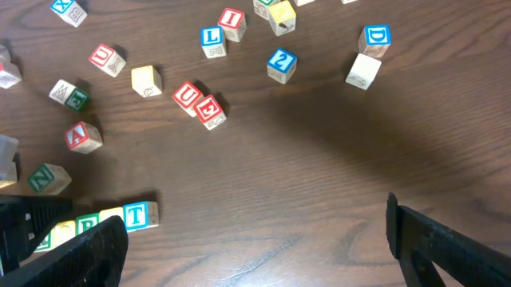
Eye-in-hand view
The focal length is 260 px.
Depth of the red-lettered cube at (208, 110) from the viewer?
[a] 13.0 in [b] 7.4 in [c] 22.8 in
[a]
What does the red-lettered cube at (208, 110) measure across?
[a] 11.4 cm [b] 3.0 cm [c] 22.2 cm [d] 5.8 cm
[b]
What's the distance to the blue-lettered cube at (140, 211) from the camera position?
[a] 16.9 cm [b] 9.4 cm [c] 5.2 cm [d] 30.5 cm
[d]
